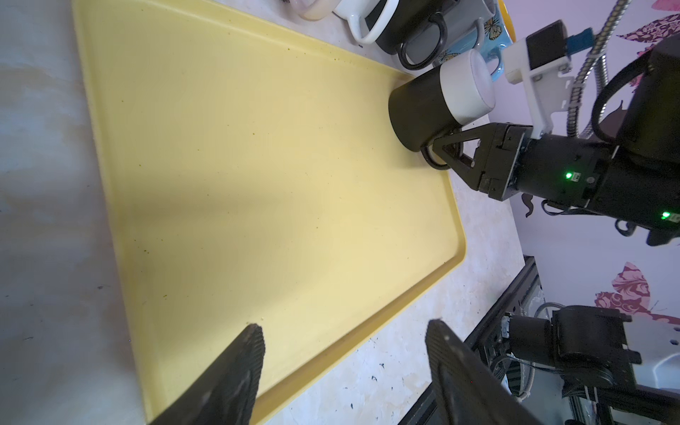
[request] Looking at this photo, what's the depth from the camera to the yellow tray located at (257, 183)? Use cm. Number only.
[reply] 18.3
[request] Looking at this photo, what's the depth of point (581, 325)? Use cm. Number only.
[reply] 33.3
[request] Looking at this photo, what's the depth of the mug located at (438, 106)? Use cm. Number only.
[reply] 27.4
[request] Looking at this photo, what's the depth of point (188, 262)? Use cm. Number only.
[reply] 14.6
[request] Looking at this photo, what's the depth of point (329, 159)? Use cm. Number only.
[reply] 23.4
